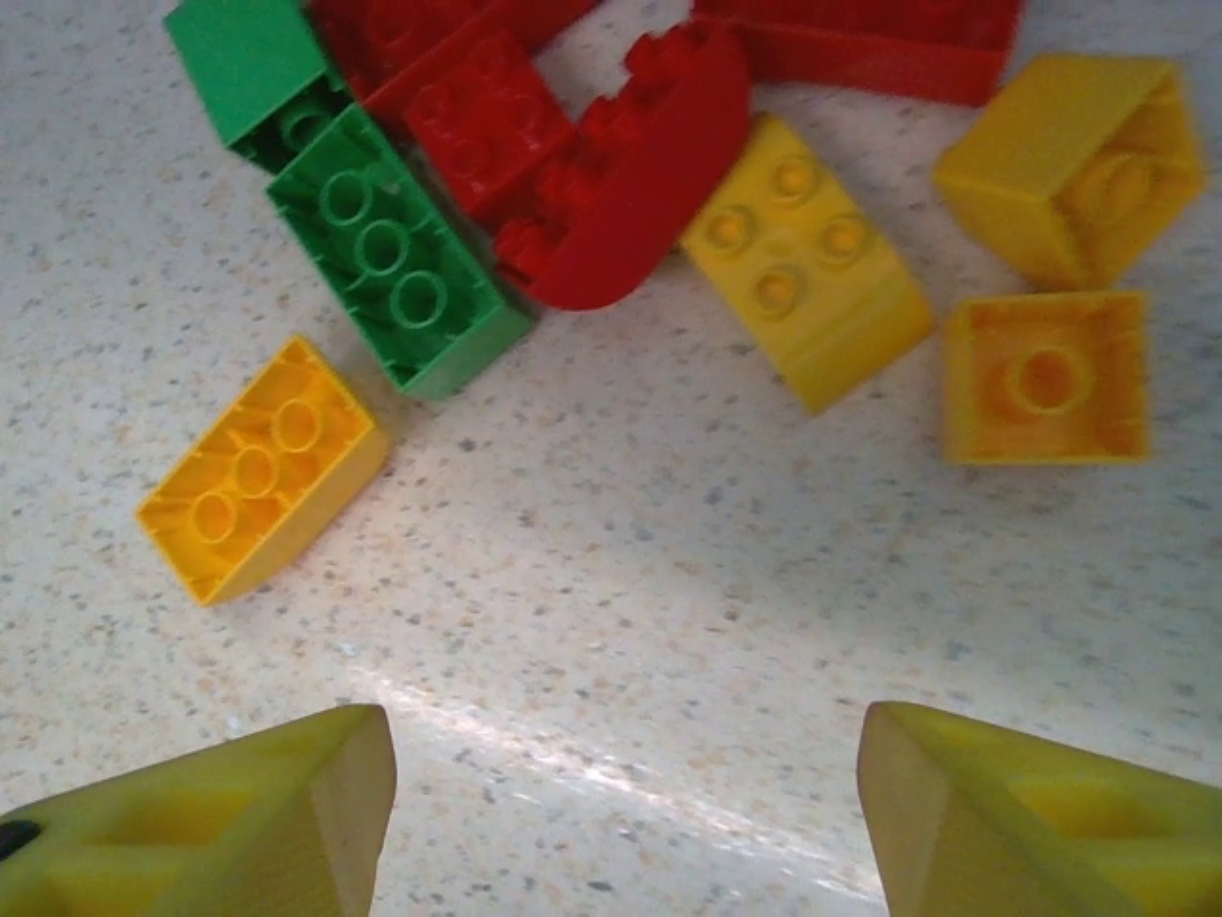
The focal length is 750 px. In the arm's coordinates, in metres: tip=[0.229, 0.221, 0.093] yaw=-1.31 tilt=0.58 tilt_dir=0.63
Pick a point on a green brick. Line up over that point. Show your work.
Green brick: pixel (398, 249)
Where the gripper would land: (706, 643)
Error right in the picture: about -0.069 m
Error up in the picture: about 0.093 m
Picture right, in the arm's axes = (cos(yaw), sin(yaw)) = (cos(-1.31), sin(-1.31)) = (0.258, -0.966)
Picture up, in the arm's axes = (-sin(yaw), cos(yaw)) = (0.966, 0.258)
Move = error right * picture right + error up * picture up = -0.069 * (0.258, -0.966) + 0.093 * (0.966, 0.258) = (0.072, 0.091) m
Target = tip + move = (0.229, 0.221) + (0.072, 0.091) = (0.301, 0.312) m
Length of the move = sqrt(0.072^2 + 0.091^2) = 0.116 m
Lined up already (within 0.02 m)? 0.116 >= 0.02, so no
